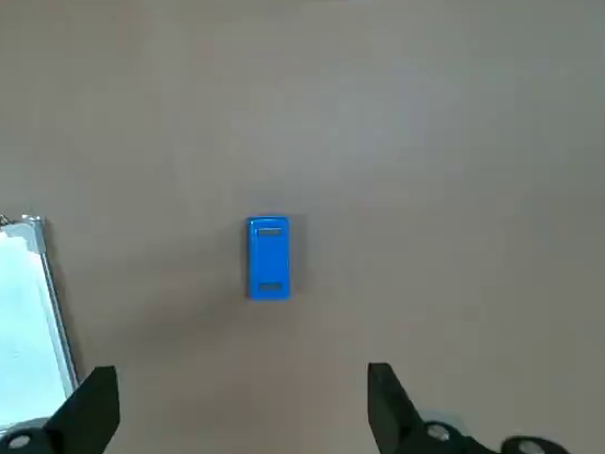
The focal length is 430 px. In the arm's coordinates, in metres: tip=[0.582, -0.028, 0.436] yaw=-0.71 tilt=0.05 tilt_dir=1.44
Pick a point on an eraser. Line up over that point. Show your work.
Eraser: pixel (269, 258)
Going straight down, the gripper lands at: (273, 238)
Gap right in the image ≈ -0.006 m
Gap up in the image ≈ -0.025 m
Image right, in the arm's axes = (cos(yaw), sin(yaw)) = (cos(-0.71), sin(-0.71)) = (0.758, -0.652)
Image up, in the arm's axes = (-sin(yaw), cos(yaw)) = (0.652, 0.758)
Move = gap right * image right + gap up * image up = -0.006 * (0.758, -0.652) + (-0.025) * (0.652, 0.758) = (-0.021, -0.015) m
New position = tip + move = (0.582, -0.028) + (-0.021, -0.015) = (0.561, -0.043) m
Distance to move = sqrt((-0.021)^2 + (-0.015)^2) = 0.026 m
Lined up before moving (within 0.02 m)? 0.026 >= 0.02, so no
